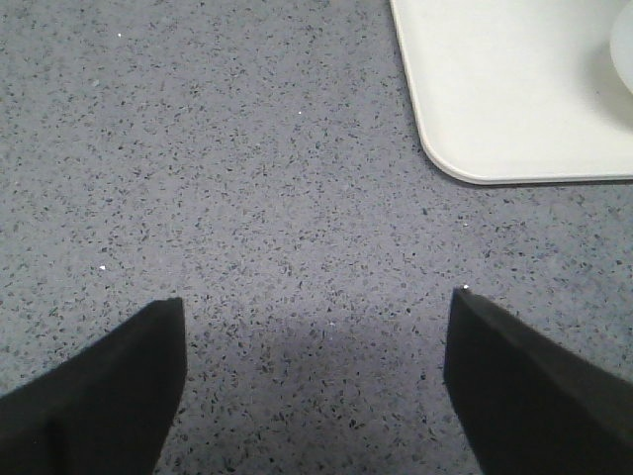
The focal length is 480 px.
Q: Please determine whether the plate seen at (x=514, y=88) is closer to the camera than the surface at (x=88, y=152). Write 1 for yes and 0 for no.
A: 0
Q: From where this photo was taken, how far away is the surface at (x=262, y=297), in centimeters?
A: 24.5 cm
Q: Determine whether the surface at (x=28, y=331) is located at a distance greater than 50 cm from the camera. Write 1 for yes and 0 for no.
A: 0
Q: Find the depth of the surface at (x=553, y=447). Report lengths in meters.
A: 0.076 m
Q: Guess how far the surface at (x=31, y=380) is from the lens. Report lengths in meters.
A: 0.212 m
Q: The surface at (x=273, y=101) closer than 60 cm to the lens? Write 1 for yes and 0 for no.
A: 1
